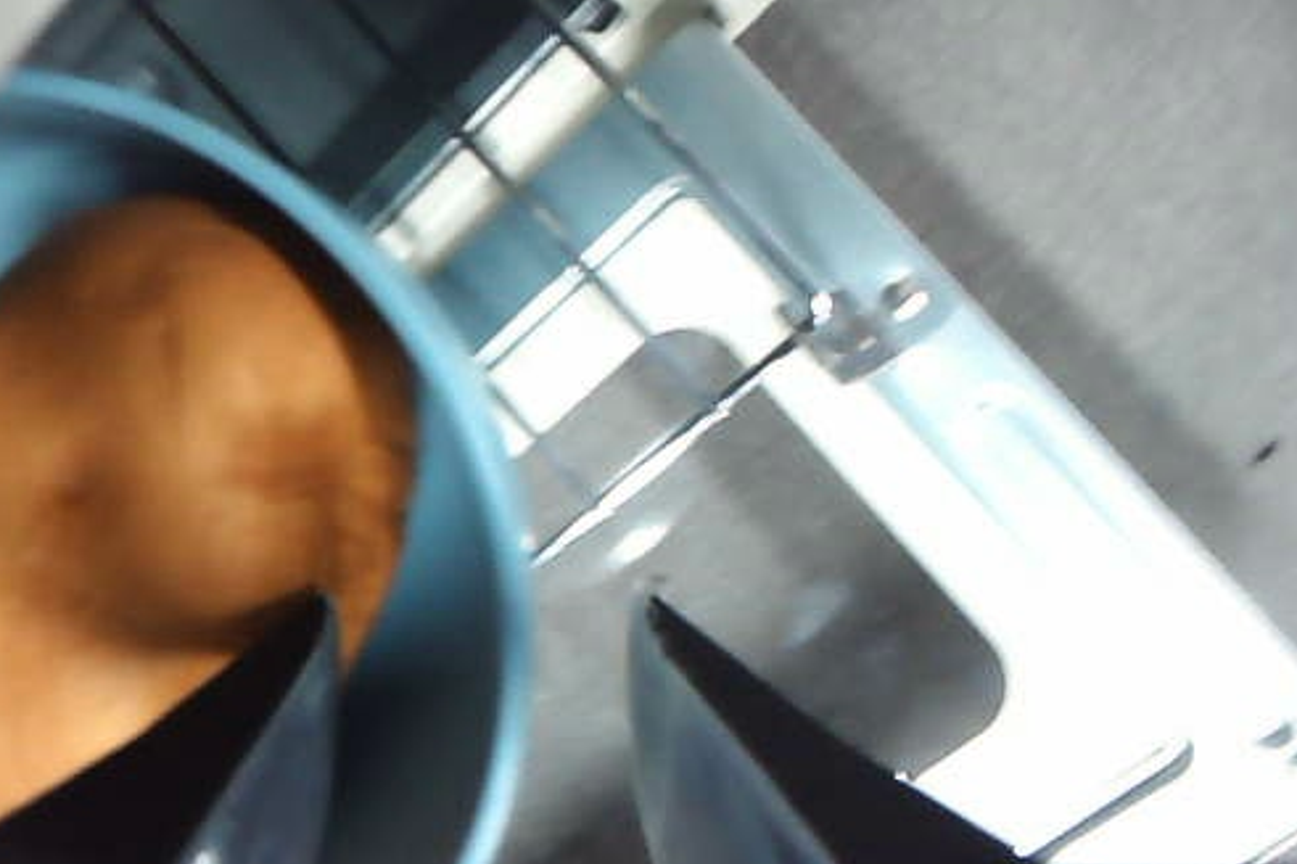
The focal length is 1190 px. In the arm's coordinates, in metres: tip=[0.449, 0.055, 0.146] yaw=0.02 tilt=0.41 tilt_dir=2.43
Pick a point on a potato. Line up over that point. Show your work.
Potato: at (120, 495)
Where the gripper would land: (495, 625)
Error right in the picture ≈ -0.036 m
Error up in the picture ≈ 0.015 m
Picture right, in the arm's axes = (cos(yaw), sin(yaw)) = (cos(0.02), sin(0.02)) = (1.000, 0.020)
Picture up, in the arm's axes = (-sin(yaw), cos(yaw)) = (-0.020, 1.000)
Move = error right * picture right + error up * picture up = -0.036 * (1.000, 0.020) + 0.015 * (-0.020, 1.000) = (-0.036, 0.014) m
Goal = tip + move = (0.449, 0.055) + (-0.036, 0.014) = (0.413, 0.069) m
Length of the move = sqrt((-0.036)^2 + 0.014^2) = 0.039 m
Lined up to begin with (within 0.02 m)? 0.039 >= 0.02, so no
